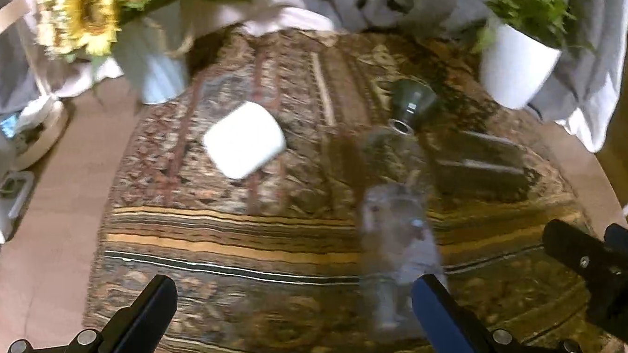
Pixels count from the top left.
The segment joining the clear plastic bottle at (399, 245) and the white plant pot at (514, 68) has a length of 0.385 m.
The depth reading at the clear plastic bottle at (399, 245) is 0.205 m.
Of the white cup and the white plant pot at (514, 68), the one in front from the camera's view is the white cup.
